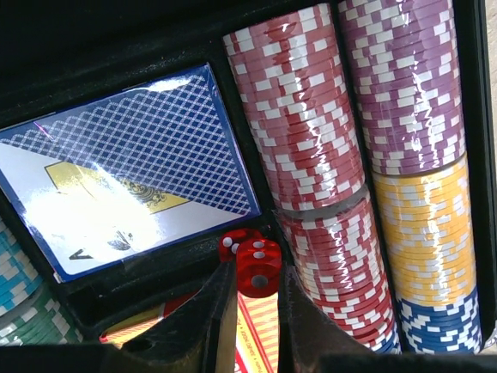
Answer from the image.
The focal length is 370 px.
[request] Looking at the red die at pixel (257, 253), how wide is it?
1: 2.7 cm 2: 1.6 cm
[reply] 2: 1.6 cm
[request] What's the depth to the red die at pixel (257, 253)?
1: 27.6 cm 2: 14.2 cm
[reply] 2: 14.2 cm
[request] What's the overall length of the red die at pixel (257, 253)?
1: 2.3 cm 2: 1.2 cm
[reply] 1: 2.3 cm
